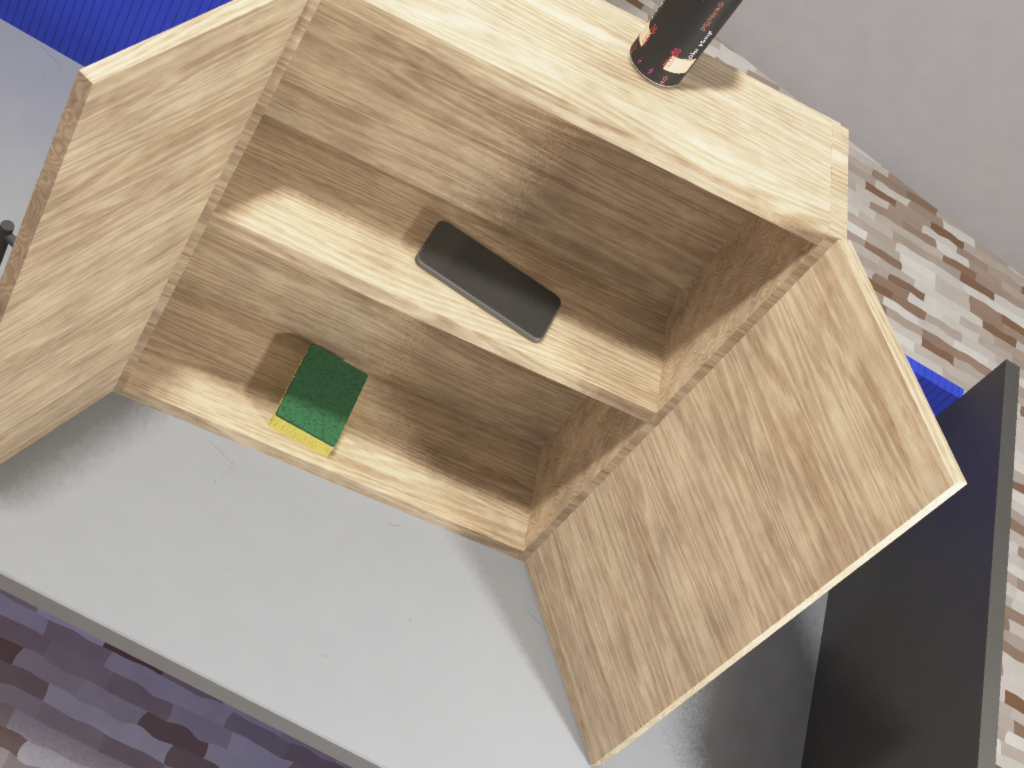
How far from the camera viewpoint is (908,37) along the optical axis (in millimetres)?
4016

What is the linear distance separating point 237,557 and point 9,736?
2.955 ft

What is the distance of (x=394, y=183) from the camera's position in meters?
1.622

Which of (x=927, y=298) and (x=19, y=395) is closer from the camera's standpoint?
(x=19, y=395)

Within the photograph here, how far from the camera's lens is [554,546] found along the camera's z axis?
1.781m

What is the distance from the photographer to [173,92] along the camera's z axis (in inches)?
48.33

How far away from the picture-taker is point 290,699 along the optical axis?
5.272 feet

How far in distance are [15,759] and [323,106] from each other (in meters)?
1.253

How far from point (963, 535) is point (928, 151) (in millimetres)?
2577

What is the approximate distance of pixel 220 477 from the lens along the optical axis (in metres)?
1.714

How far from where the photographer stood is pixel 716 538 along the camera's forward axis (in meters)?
1.544

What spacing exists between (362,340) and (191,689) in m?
0.955

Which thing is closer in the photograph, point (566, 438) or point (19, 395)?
point (19, 395)

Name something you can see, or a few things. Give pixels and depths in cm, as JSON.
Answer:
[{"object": "sponge", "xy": [318, 400], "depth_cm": 177.1}]

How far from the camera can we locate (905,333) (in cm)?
390.2

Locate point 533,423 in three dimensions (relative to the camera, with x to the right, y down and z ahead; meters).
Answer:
(0.025, 0.046, 1.887)

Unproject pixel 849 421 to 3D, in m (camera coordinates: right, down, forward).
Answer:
(0.290, 0.032, 1.391)

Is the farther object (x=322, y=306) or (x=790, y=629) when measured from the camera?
(x=790, y=629)
